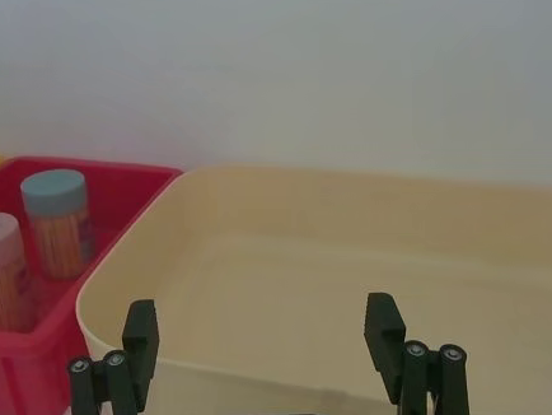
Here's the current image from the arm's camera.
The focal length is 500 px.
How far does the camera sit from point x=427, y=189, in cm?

Maybe 43.7 centimeters.

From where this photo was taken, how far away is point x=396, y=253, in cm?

The camera is 46.3 centimeters from point x=396, y=253.

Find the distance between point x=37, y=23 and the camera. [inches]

Maybe 17.4 inches.

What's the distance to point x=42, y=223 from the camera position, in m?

0.386 meters, roughly.

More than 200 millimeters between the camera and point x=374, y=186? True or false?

true

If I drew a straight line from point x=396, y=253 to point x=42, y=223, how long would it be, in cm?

About 30.5 centimeters, straight-line.

